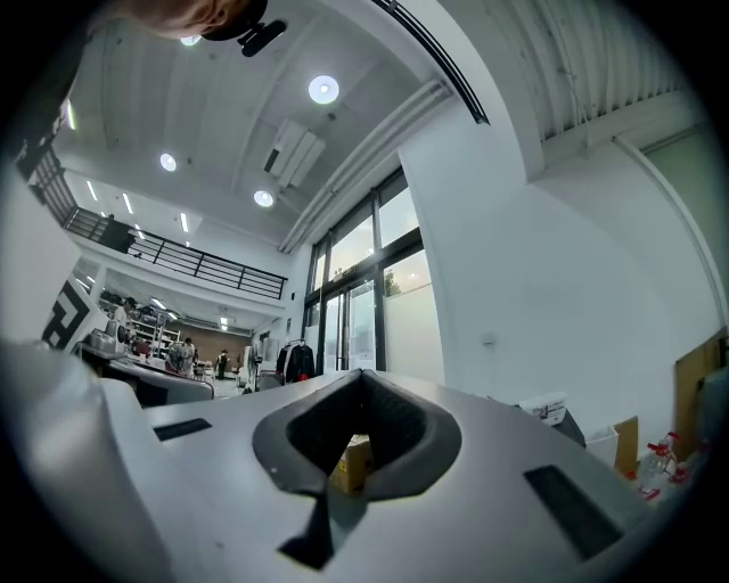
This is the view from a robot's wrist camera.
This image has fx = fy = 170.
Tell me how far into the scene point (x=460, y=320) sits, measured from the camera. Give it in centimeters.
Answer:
127.8 centimeters.
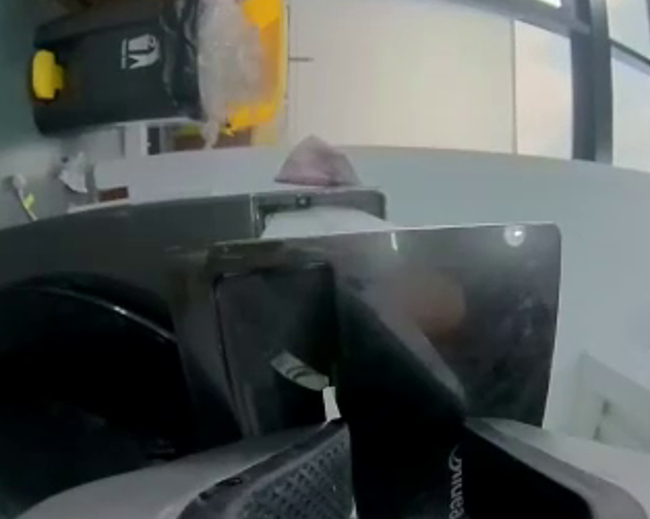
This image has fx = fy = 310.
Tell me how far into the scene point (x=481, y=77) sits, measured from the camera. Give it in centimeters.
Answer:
141.7 centimeters.
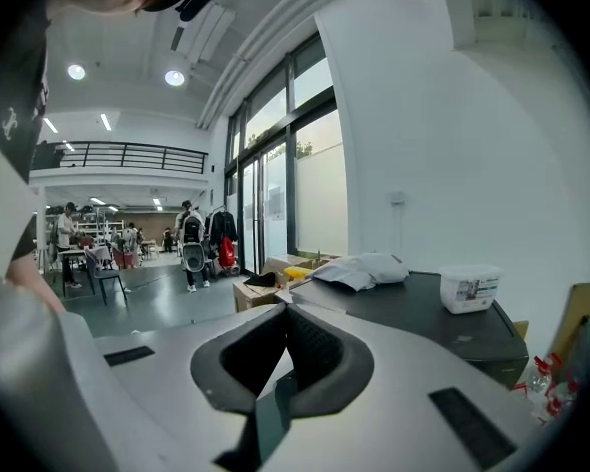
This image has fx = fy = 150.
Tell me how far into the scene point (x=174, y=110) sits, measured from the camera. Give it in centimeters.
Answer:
315.3 centimeters.
